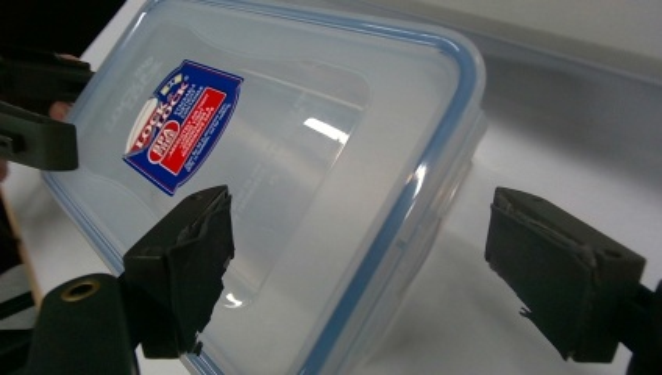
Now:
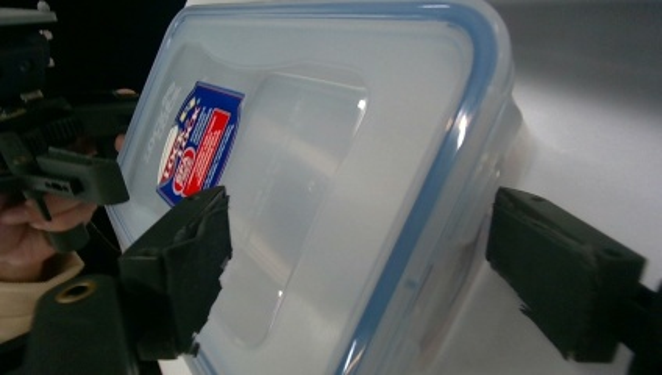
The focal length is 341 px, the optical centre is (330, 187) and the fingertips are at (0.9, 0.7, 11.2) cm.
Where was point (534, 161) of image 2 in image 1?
[472, 175]
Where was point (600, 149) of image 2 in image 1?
[521, 170]
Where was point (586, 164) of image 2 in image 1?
[510, 181]
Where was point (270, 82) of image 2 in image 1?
[271, 72]
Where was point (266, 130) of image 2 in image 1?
[266, 114]
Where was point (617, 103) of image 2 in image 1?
[536, 137]
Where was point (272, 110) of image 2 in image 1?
[271, 98]
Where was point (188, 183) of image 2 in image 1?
[169, 153]
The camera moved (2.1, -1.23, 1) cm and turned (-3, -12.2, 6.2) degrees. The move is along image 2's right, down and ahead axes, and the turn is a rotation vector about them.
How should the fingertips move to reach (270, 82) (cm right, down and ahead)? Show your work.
In image 1: (271, 72)
Lens distortion: small
Corrected for the turn = (271, 72) rotated by (3, 12.2, -6.2) degrees = (331, 57)
Disparity in x = 331 - 270 = 61 px
Pixels from centre = 331 - 330 = 1 px
Depth = (focal length * move right - pixels from centre * move ahead) / disparity = (341 * 2.1 - 1 * 1) / 61 = (716.1 - 1) / 61 = 715.1 / 61 = 11.7 cm
Right of the camera = (x - centre x) * depth / focal length = (270 - 330) * 11.7 / 341 = -2.1 cm
Down from the camera = (y - centre y) * depth / focal length = (82 - 187) * 11.7 / 341 = -3.6 cm
Offset = (right, down, depth) - fingertips = (-2.1, -3.6, 11.7) - (0.9, 0.7, 11.2) = (-3.0, -4.3, 0.5) cm
Would closing now pinch that exact spot? no
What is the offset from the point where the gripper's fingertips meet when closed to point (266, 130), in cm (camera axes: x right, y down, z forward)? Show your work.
In image 1: (266, 114)
Lens distortion: small
Corrected for the turn = (266, 114) rotated by (3, 12.2, -6.2) degrees = (331, 100)
Disparity in x = 331 - 266 = 65 px
Pixels from centre = 331 - 330 = 1 px
Depth = (focal length * move right - pixels from centre * move ahead) / disparity = (341 * 2.1 - 1 * 1) / 65 = (716.1 - 1) / 65 = 715.1 / 65 = 11.0 cm
Right of the camera = (x - centre x) * depth / focal length = (266 - 330) * 11.0 / 341 = -2.1 cm
Down from the camera = (y - centre y) * depth / focal length = (130 - 187) * 11.0 / 341 = -1.8 cm
Offset = (right, down, depth) - fingertips = (-2.1, -1.8, 11.0) - (0.9, 0.7, 11.2) = (-3.0, -2.5, -0.2) cm
Would closing now pinch that exact spot? no
